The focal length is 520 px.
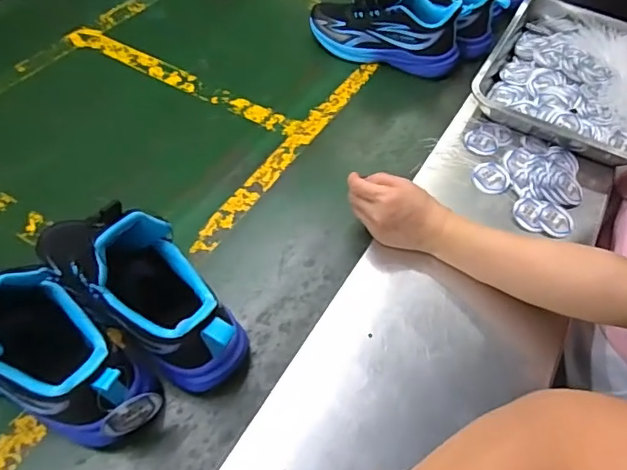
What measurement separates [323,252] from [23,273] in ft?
0.952

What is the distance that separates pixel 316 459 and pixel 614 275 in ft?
1.032

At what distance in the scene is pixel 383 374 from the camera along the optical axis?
1.686ft

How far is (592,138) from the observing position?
63.6 cm

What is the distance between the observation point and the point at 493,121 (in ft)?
2.305

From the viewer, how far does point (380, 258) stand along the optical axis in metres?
0.586

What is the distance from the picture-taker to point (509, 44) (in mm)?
775

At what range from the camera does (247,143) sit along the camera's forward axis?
728 mm

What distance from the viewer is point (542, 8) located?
821 mm

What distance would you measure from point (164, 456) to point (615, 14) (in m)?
0.890

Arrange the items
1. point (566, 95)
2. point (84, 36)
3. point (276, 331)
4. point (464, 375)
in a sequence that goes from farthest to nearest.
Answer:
point (84, 36)
point (566, 95)
point (276, 331)
point (464, 375)

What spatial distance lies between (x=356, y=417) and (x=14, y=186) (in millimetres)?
500

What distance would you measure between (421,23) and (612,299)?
49.5 cm

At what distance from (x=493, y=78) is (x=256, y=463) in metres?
0.597

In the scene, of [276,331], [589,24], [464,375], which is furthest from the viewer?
[589,24]

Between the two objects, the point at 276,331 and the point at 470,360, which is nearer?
the point at 470,360

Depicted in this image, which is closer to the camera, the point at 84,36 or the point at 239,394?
the point at 239,394

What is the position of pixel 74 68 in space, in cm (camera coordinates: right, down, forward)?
(-34.6, -24.9, 81.7)

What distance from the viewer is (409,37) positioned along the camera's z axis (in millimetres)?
759

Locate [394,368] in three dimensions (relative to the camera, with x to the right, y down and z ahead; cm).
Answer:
(8.3, 13.1, 51.7)

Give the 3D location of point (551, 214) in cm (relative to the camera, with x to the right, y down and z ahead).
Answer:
(29.5, -2.6, 60.4)

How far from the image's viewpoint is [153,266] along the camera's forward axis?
516mm

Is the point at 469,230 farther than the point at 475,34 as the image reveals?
No
